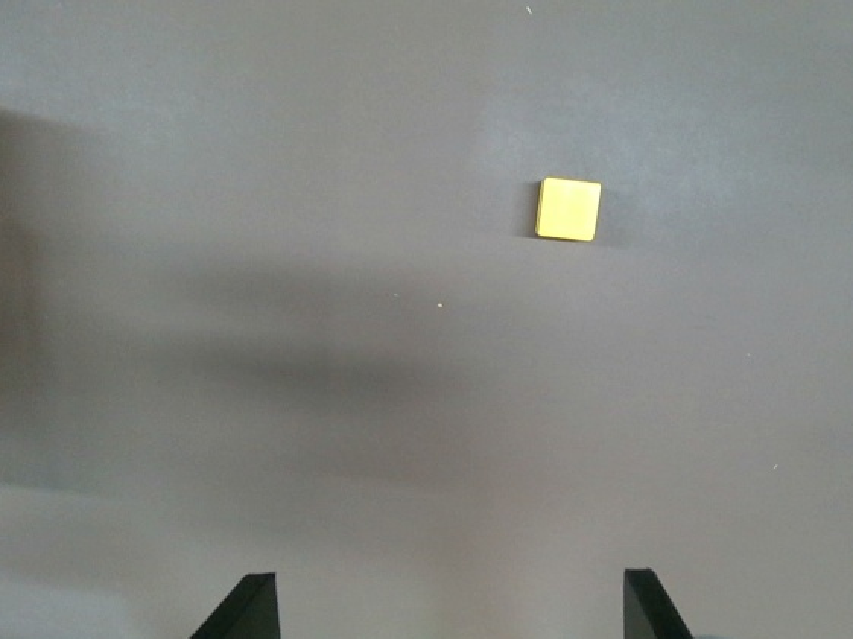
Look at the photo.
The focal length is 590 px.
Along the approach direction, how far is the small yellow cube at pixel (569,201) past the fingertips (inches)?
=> About 14.4 in
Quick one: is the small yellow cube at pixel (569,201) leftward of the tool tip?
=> No
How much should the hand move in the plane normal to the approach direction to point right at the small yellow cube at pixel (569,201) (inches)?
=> Right: 3.3 in / up: 6.4 in
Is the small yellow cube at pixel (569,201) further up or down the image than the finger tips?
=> Up
